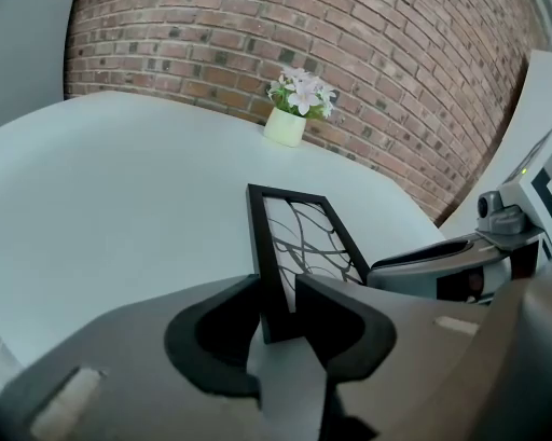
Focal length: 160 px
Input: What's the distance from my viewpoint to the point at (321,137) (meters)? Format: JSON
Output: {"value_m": 0.503}
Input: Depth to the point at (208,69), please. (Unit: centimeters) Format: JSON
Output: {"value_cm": 34.7}
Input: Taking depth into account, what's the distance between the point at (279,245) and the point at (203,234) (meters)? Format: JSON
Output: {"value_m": 0.067}
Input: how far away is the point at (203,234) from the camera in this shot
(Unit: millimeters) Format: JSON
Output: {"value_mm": 133}
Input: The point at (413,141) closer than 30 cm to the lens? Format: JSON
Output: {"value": false}
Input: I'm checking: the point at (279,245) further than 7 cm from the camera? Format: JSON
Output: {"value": true}
